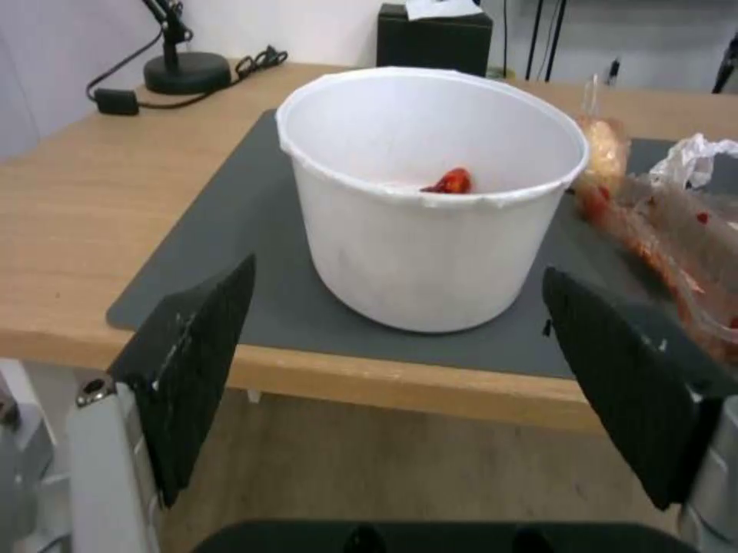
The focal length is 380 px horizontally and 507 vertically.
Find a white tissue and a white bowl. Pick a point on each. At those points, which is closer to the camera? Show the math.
White tissue: pixel (688, 163), depth ≈ 43.4 cm
White bowl: pixel (423, 262), depth ≈ 24.2 cm
Compare the depths: 24.2 < 43.4
Closer to the camera: white bowl
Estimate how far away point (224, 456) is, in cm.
111.9
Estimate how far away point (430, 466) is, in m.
1.105
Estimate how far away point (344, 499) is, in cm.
103.2
